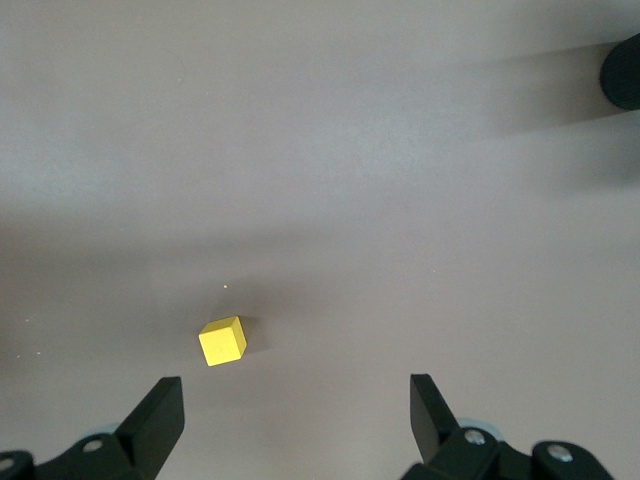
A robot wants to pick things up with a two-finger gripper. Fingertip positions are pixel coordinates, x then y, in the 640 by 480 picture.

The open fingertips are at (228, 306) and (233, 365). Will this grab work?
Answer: Yes

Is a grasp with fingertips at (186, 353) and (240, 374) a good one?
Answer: No

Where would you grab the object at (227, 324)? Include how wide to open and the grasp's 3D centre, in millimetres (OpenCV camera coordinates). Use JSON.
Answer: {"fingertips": [[197, 333], [252, 345]], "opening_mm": 82, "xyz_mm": [-141, 142, 560]}

